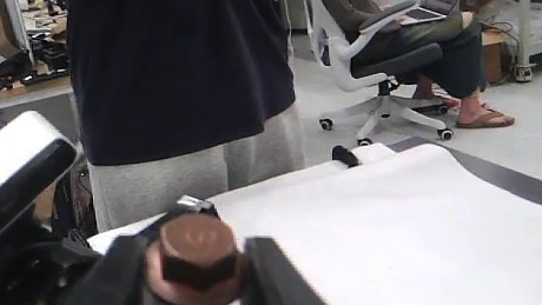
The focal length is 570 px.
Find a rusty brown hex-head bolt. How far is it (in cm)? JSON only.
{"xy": [199, 247], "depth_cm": 10.1}
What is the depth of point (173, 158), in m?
0.824
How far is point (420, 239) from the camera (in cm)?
65.2
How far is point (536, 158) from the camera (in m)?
2.412
